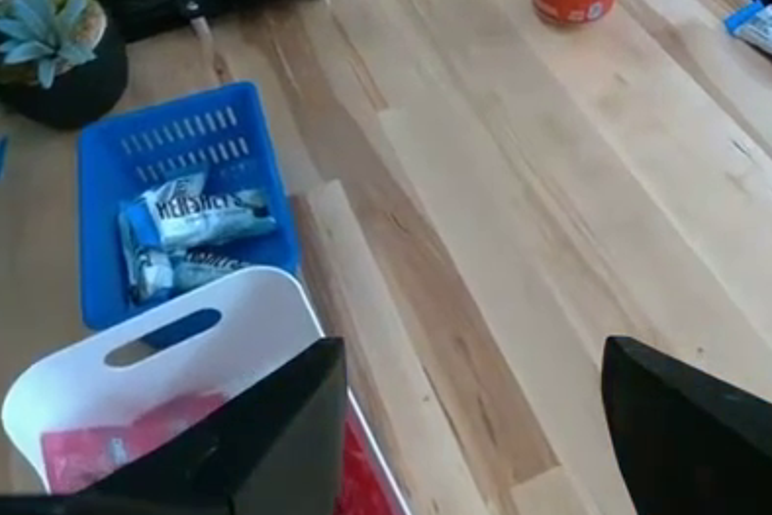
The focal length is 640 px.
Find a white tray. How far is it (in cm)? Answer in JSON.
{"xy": [167, 363], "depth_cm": 31.9}
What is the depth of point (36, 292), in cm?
40.0
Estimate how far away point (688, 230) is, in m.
0.392
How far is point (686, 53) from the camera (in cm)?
47.9
